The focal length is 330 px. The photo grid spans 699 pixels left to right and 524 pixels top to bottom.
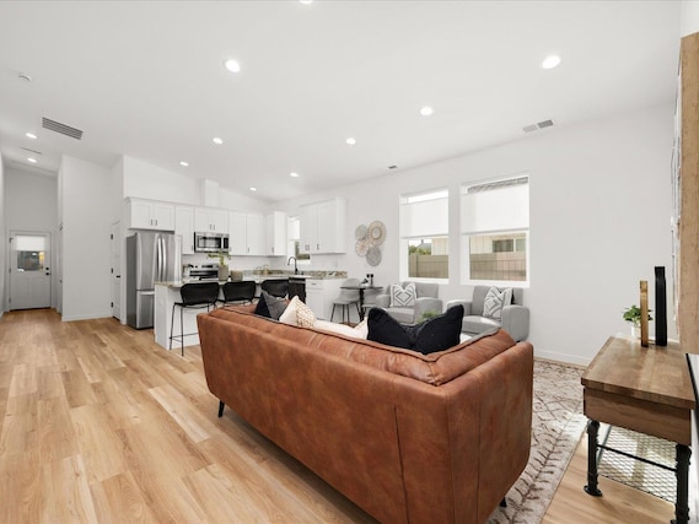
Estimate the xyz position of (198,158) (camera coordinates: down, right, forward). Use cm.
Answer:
(-191, -282, 594)

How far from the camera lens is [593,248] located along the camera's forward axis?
3.79 meters

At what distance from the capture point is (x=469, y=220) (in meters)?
4.85

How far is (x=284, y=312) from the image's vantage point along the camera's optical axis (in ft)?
7.32

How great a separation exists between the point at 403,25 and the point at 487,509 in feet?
10.2

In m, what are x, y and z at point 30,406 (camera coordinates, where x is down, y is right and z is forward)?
(1.21, -2.66, 2.61)

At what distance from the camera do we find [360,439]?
4.33 feet

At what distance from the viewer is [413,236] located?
557cm

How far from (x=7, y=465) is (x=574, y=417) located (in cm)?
380

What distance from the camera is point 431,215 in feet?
17.5

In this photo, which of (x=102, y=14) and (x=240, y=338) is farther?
(x=102, y=14)

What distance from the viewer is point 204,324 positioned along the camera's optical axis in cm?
239

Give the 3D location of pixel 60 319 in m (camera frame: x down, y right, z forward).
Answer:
(1.22, -6.11, 6.64)

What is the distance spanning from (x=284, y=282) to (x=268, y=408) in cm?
341

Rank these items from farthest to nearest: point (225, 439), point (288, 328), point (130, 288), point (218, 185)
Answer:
point (218, 185) → point (130, 288) → point (225, 439) → point (288, 328)

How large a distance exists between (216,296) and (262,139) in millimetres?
2416

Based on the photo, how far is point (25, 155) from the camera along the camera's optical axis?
22.0 ft

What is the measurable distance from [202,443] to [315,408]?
1.15 meters

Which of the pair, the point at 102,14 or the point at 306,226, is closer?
the point at 102,14

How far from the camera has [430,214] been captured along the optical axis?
5348 millimetres

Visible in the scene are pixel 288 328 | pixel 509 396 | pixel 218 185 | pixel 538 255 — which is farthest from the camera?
pixel 218 185

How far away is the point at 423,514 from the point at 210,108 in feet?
15.1

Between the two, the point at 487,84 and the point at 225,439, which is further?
the point at 487,84
